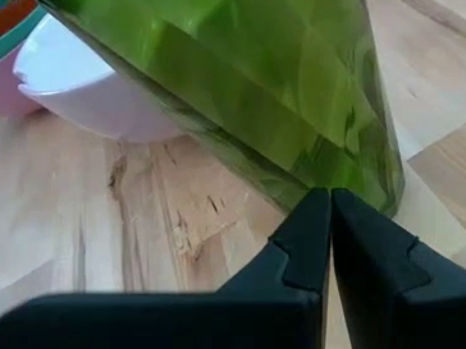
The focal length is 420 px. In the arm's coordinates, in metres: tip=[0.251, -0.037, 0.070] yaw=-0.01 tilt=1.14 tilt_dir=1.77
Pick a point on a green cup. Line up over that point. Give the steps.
Green cup: pixel (243, 47)
Where the gripper would land: (407, 315)
Gap right in the picture ~ -0.009 m
Gap up in the picture ~ 0.028 m
Picture right, in the arm's axes = (cos(yaw), sin(yaw)) = (cos(-0.01), sin(-0.01)) = (1.000, -0.010)
Picture up, in the arm's axes = (-sin(yaw), cos(yaw)) = (0.010, 1.000)
Move = gap right * picture right + gap up * picture up = -0.009 * (1.000, -0.010) + 0.028 * (0.010, 1.000) = (-0.009, 0.028) m
Goal = tip + move = (0.251, -0.037) + (-0.009, 0.028) = (0.242, -0.009) m
Distance to move = sqrt((-0.009)**2 + 0.028**2) = 0.029 m
Lined up to begin with (within 0.02 m)? 0.029 >= 0.02, so no
